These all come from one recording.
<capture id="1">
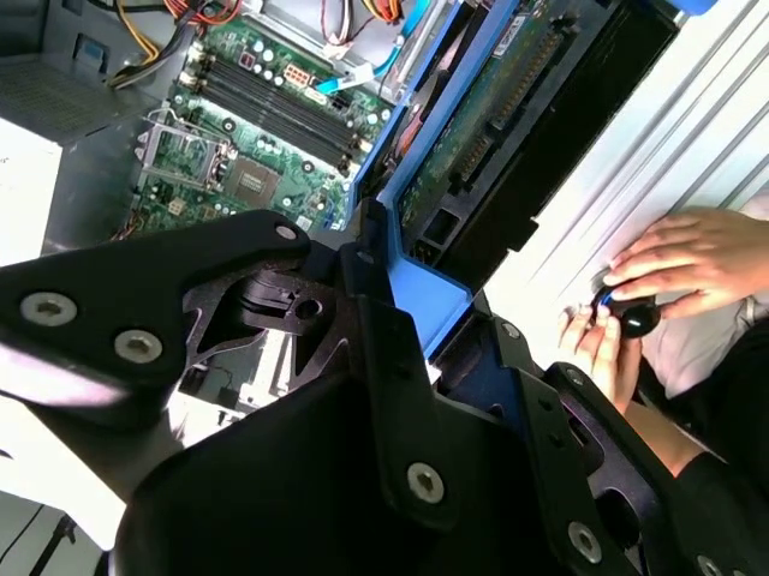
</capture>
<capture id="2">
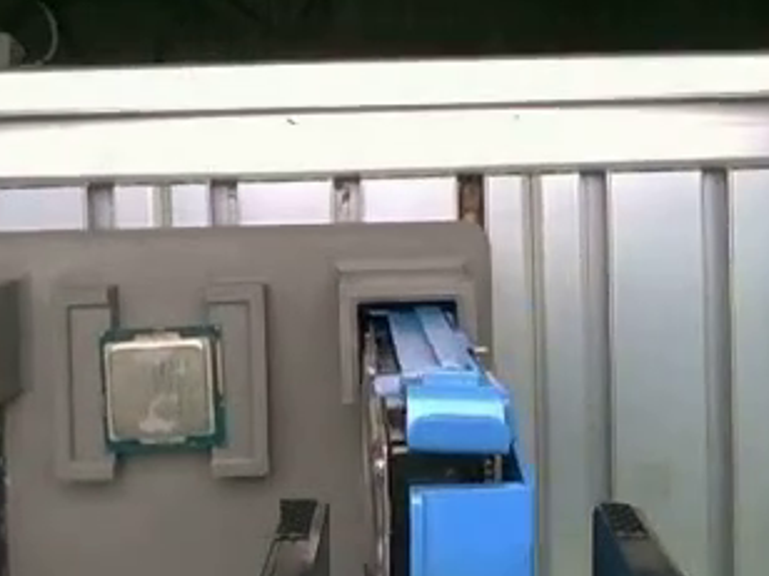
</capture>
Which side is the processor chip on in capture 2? left
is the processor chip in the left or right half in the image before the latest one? left
